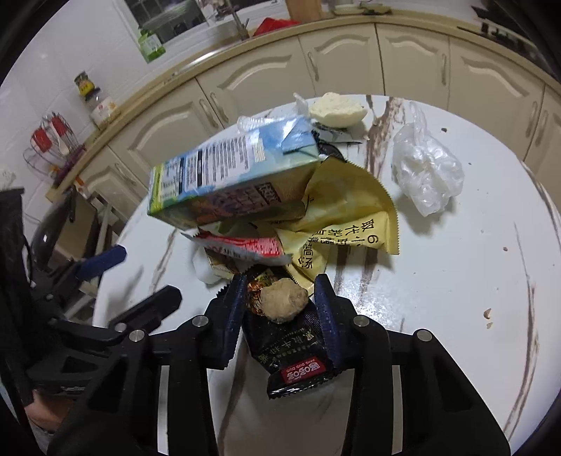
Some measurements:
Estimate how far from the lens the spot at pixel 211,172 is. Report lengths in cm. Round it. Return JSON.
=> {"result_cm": 12}
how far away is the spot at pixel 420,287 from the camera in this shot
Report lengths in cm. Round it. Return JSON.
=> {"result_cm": 11}
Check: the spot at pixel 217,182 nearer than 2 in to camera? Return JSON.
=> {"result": false}
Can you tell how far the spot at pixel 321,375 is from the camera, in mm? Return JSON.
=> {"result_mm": 83}
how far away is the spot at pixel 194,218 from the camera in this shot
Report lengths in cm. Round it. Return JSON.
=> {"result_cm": 14}
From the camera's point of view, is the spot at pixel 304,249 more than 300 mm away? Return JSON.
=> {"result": false}
